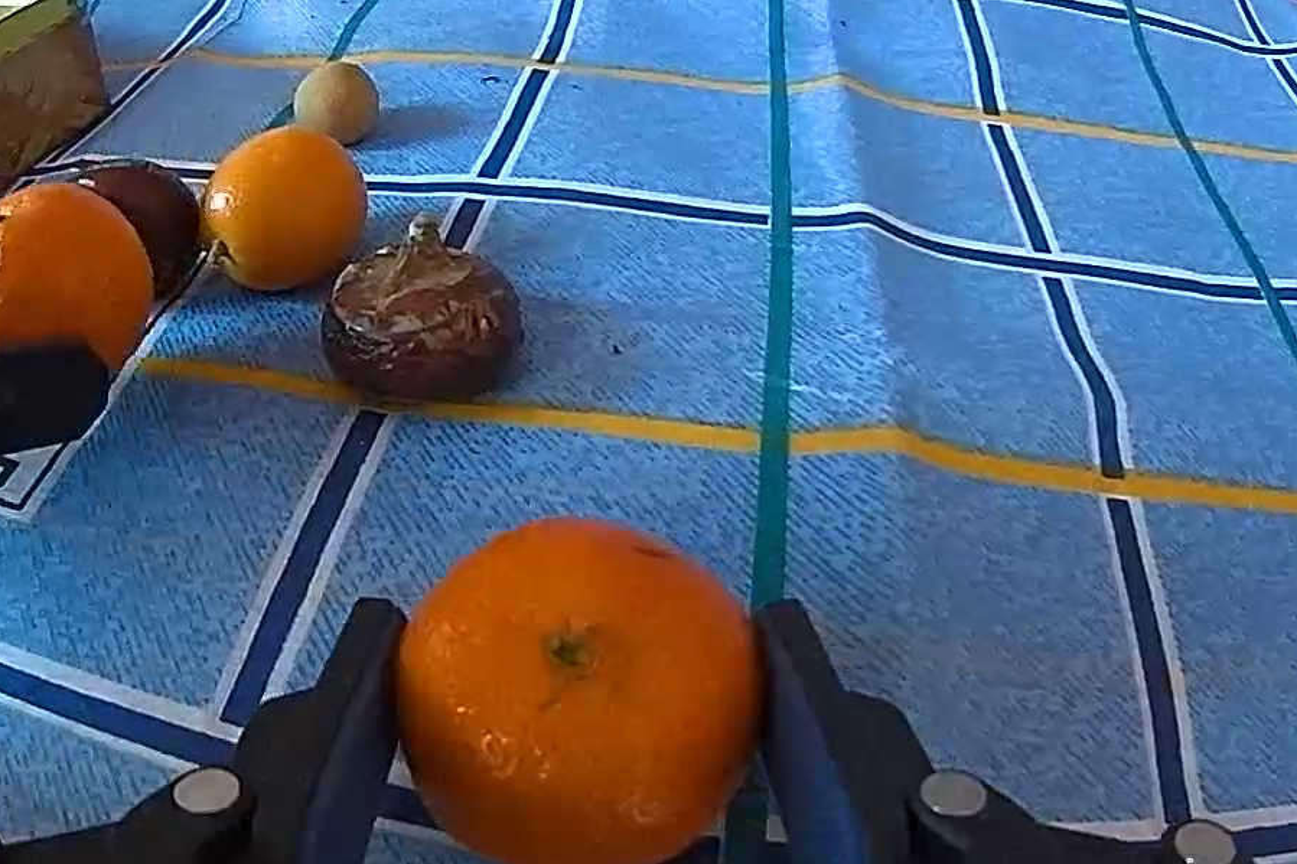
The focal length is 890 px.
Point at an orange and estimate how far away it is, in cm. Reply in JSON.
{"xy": [580, 678], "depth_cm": 9.3}
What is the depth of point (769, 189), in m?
0.231
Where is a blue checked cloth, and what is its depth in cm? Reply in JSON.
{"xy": [1229, 457], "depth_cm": 16.3}
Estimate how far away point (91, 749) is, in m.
0.119
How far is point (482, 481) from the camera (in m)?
0.161
